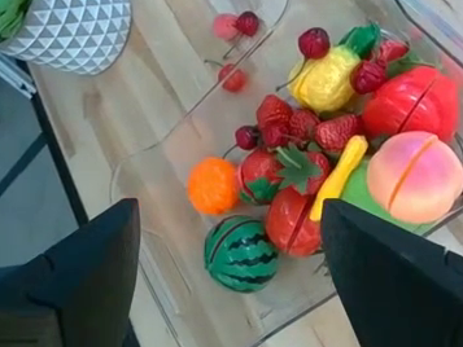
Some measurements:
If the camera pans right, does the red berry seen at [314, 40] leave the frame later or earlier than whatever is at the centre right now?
later
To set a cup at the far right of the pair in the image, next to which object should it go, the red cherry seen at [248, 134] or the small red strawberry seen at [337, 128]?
the small red strawberry
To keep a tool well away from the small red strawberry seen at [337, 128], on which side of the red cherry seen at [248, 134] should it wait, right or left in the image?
left
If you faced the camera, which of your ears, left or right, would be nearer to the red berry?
left
